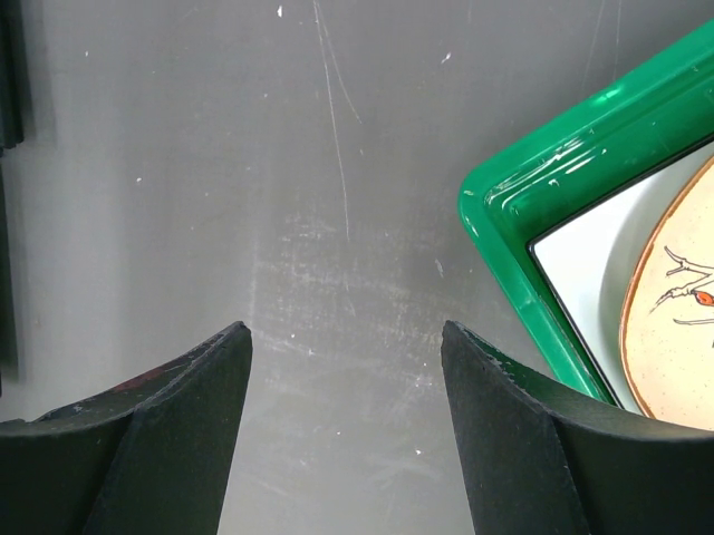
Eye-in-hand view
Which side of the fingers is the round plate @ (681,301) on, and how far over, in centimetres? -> 15.4 centimetres right or so.
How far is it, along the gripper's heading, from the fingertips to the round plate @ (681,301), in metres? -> About 0.037 metres.
